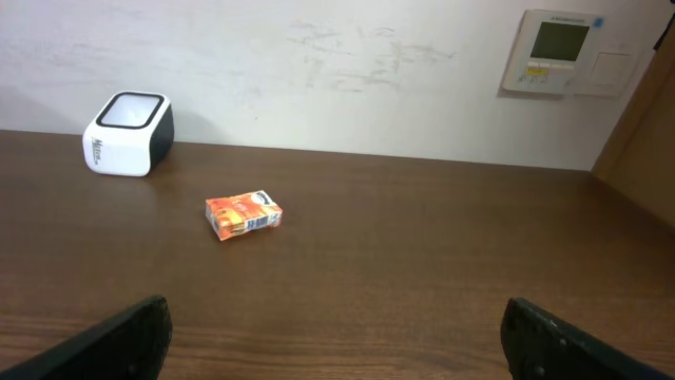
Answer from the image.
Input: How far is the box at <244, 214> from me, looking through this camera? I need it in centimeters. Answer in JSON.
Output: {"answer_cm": 38.7}
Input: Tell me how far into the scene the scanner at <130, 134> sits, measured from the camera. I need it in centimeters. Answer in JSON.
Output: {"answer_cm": 47.0}
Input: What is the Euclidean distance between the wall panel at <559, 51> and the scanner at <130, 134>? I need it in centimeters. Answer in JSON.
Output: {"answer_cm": 70.2}
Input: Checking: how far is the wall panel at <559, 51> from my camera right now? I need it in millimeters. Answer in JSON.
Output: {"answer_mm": 588}
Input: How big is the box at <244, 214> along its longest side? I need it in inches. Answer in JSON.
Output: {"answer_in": 3.2}
